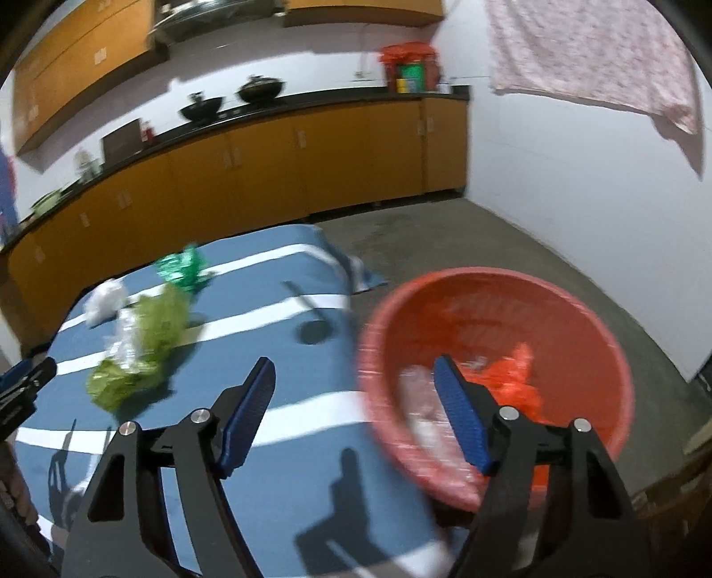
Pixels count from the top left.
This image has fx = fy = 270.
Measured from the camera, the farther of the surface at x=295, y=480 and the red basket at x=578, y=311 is the red basket at x=578, y=311.
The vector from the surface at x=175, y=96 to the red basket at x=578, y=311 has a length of 2.33 m.
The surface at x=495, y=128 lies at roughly 1.28 m from the camera.
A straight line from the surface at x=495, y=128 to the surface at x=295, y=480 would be 1.80 m long.
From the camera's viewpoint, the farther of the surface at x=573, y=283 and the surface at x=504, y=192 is the surface at x=504, y=192.
